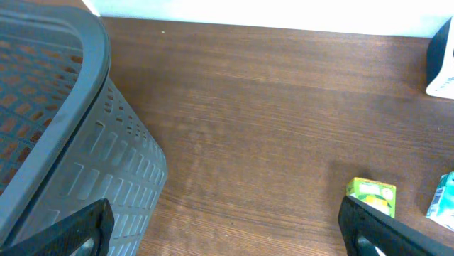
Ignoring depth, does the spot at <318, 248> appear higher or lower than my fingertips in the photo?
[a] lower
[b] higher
[a] lower
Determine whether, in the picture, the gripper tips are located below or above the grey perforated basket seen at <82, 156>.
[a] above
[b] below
[b] below
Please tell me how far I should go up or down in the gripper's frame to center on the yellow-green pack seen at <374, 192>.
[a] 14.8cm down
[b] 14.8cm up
[a] 14.8cm down
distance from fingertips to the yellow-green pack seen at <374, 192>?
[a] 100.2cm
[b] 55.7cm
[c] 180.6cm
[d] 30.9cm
[d] 30.9cm
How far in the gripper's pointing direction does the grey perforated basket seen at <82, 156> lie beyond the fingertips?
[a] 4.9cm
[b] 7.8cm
[b] 7.8cm
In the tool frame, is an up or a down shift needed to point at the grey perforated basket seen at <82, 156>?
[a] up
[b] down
[b] down
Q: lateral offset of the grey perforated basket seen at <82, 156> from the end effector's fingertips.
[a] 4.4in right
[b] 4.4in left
[b] 4.4in left
